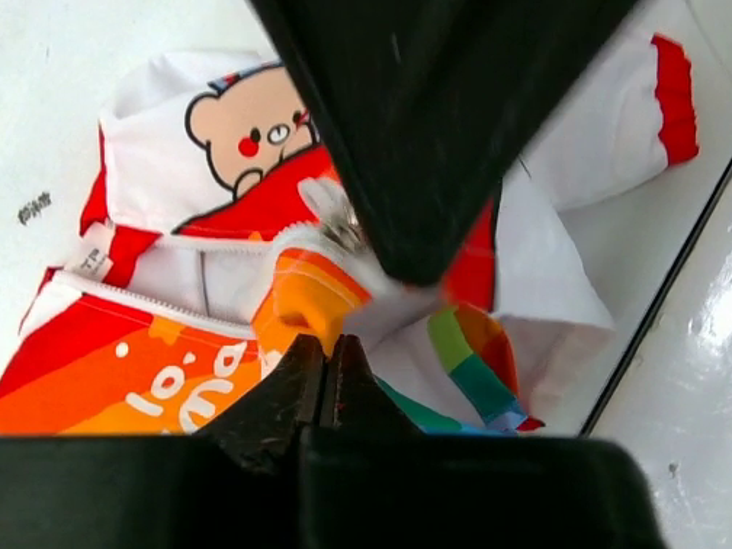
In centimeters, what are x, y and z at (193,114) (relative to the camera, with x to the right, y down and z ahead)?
(-10.1, -9.4, 33.2)

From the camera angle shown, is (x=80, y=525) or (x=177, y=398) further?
(x=177, y=398)

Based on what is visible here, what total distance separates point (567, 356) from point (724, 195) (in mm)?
129

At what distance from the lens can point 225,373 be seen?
0.289m

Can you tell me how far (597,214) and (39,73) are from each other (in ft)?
1.316

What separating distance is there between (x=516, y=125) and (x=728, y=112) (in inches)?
12.17

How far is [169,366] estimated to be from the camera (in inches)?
11.81

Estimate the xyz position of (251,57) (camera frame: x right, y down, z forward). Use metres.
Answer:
(-0.072, -0.137, 0.358)

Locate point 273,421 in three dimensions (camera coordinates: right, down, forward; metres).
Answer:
(-0.014, 0.023, 0.087)

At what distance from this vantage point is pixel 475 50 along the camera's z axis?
0.098 m

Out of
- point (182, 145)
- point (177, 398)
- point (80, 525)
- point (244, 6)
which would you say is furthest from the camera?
point (244, 6)

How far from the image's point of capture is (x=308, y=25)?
3.84 inches

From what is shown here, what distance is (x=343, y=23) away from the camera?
0.320ft

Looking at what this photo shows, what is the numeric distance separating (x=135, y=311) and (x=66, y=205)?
13.1 cm

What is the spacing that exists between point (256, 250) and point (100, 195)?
116 mm

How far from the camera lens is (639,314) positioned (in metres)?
0.331

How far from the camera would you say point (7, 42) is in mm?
421

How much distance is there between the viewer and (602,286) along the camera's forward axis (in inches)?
13.22

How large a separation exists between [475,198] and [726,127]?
303 mm

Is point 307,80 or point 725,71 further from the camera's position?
point 725,71

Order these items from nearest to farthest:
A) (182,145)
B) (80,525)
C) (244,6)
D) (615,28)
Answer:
1. (80,525)
2. (615,28)
3. (182,145)
4. (244,6)

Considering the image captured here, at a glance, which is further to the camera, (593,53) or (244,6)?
(244,6)

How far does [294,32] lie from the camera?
0.095 meters
